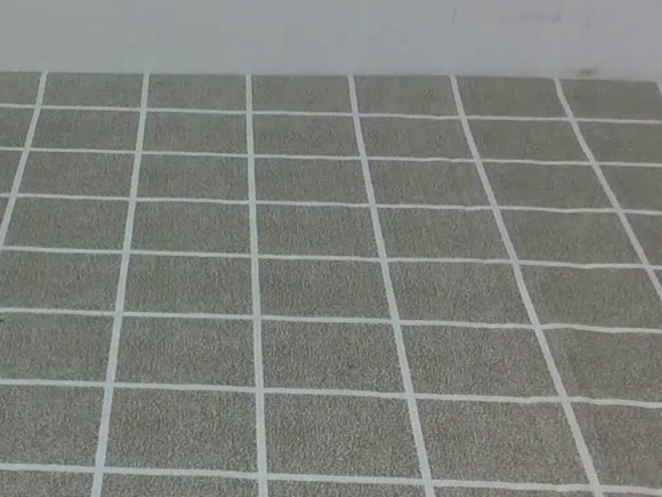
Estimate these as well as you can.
### i need the depth for point (248,317)
(in cm) Just the number.
42.3

### what depth is point (191,413) at
(in cm) Just the number.
37.6

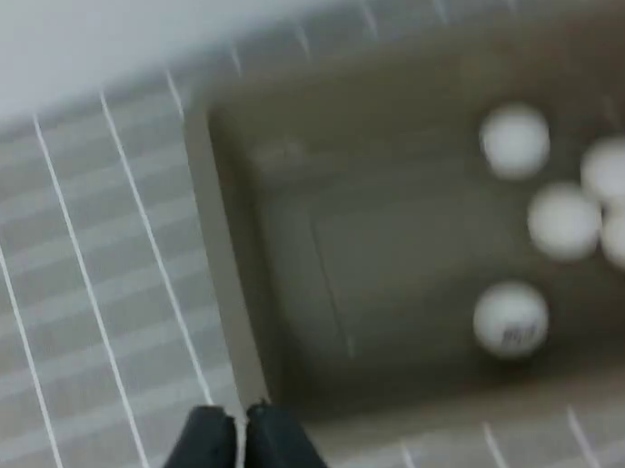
### i need the depth for point (204,8)
(in cm) Just the number.
52.1

### what depth is point (129,365) at
(in cm) Just the number.
48.4

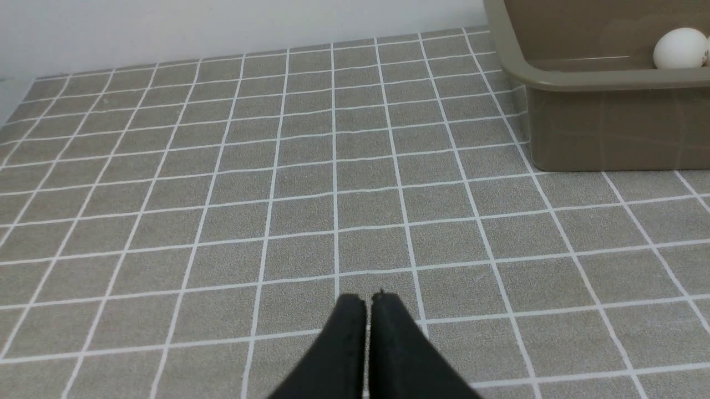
### i need the depth for point (620,336)
(in cm) Just the number.
26.0

### what depth is point (64,284) at
(in cm) Just the number.
31.5

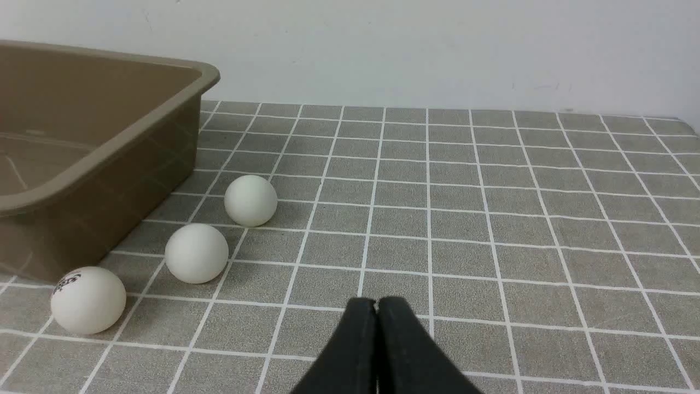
### i need the depth for point (659,45)
(in cm) Just the number.
52.4

### what depth is point (124,274) at
(in cm) Just the number.
35.4

